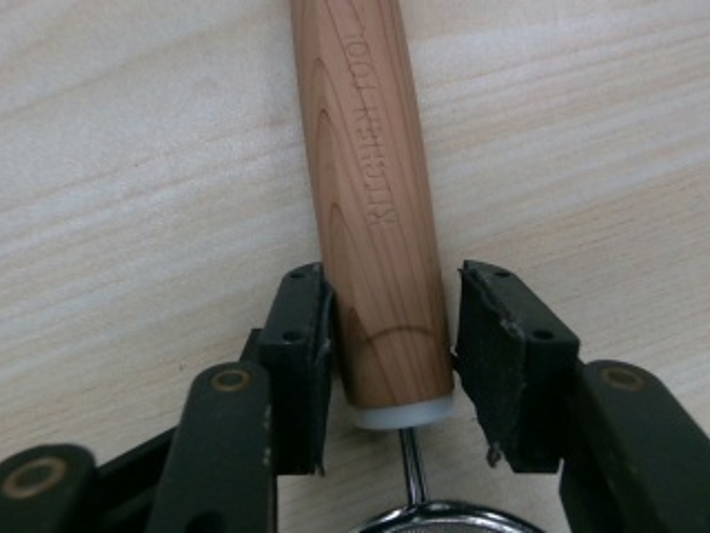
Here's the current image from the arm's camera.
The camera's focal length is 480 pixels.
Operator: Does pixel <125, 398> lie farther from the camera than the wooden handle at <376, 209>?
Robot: Yes
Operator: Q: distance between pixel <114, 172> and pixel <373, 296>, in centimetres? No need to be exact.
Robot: Somewhere around 7 cm.
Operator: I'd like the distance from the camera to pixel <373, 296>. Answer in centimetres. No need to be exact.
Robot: It's about 9 cm away.
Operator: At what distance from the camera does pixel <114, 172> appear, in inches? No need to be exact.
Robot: 4 in.
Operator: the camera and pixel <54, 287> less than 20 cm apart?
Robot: Yes
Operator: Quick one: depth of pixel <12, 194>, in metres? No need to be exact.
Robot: 0.11 m, roughly.
